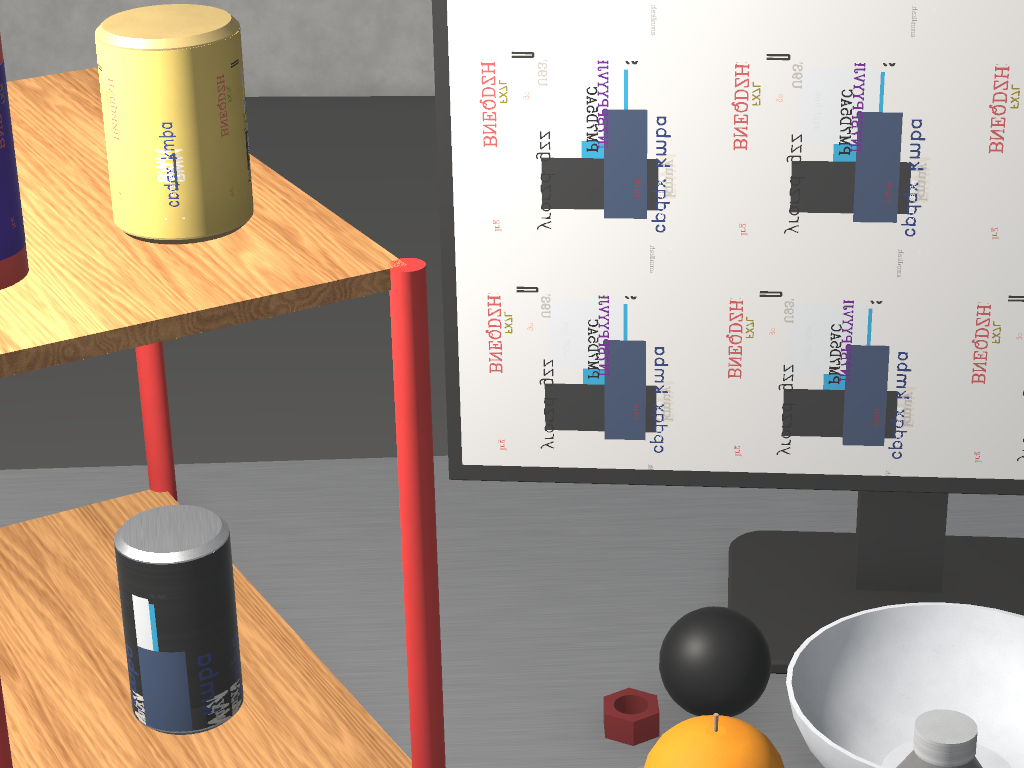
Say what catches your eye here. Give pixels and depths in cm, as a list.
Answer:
- can (179, 618): 125.5 cm

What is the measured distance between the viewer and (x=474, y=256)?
1.349m

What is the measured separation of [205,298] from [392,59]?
11.438 feet

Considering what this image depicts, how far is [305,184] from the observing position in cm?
406.1

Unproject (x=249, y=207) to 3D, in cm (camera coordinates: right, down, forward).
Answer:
(-13.9, -9.3, 116.5)

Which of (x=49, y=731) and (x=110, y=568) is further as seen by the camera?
(x=110, y=568)

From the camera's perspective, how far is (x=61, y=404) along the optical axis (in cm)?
321.7

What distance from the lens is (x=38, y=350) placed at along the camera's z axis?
1.032 m

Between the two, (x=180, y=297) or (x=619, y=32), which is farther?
(x=619, y=32)

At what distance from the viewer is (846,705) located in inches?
50.76

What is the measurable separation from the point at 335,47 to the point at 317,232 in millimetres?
3410

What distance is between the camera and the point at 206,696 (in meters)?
1.282

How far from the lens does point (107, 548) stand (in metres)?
1.500

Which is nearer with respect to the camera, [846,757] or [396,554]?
[846,757]

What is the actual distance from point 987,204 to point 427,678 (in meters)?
0.434

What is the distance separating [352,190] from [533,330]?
8.849ft

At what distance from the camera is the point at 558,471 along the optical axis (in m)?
1.406

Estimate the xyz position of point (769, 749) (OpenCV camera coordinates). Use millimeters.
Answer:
(138, 196, 1179)
